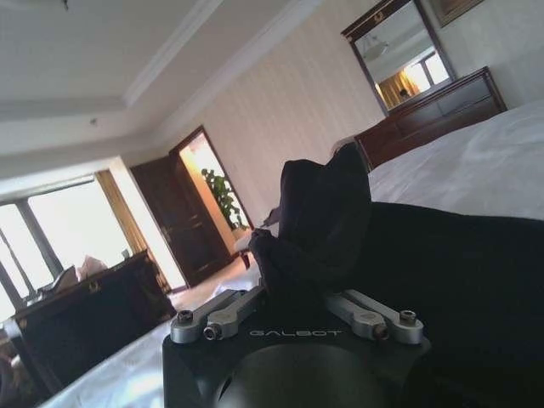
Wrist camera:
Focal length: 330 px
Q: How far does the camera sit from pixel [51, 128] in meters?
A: 3.53 m from the camera.
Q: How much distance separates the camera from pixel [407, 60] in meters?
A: 3.14 m, roughly.
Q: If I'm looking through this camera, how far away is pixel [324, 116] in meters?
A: Maybe 3.79 m.
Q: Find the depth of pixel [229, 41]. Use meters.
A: Approximately 3.65 m.
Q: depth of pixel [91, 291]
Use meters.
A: Maybe 2.84 m.
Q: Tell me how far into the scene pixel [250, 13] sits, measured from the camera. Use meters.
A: Close to 3.32 m.
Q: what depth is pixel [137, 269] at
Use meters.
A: 3.21 m.
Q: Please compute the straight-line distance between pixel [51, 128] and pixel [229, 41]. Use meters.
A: Somewhere around 2.14 m.
